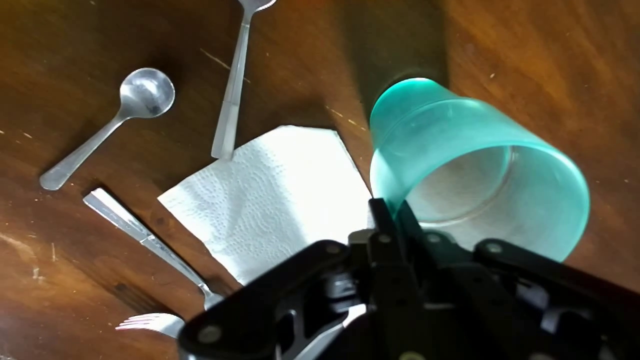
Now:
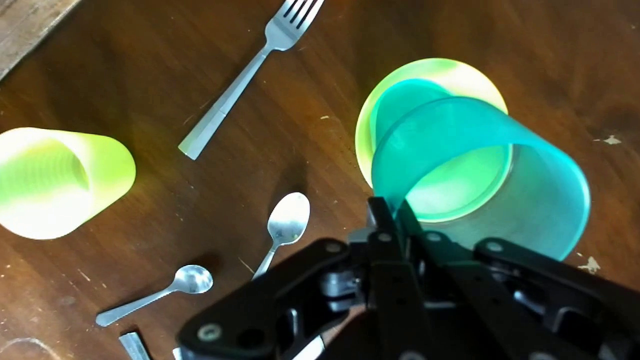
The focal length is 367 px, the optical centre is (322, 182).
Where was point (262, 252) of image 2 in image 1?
[232, 32]
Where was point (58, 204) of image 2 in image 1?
out of view
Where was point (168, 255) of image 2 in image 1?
[97, 69]
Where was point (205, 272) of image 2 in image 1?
[161, 76]
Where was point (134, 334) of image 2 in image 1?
[100, 190]
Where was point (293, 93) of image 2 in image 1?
out of view
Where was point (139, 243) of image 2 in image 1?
[47, 58]
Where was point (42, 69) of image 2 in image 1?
out of view
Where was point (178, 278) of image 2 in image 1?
[124, 96]
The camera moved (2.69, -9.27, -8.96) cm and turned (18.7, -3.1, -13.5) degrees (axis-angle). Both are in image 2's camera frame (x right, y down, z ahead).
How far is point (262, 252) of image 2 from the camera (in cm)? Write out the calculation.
Match in image 1: (232, 32)
Lens distortion: small
With the camera's turn undone = (232, 32) rotated by (-18.7, 3.1, 13.5) degrees = (280, 146)
Shift in y = 146 − 252 = -106 px
Pixels from centre = 146 − 182 = -36 px
Depth = (focal length × move down − pixels from centre × move ahead) ÷ shift = (367 × (-9.27) − (-36) × (-8.96)) ÷ (-106) = (-3402.09 − 322.56) ÷ (-106) = -3724.65 ÷ (-106) = 35.1 cm
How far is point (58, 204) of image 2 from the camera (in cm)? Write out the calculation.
Match in image 1: out of view, so can't triangulate
Depth by eye ≈ 29.1 cm
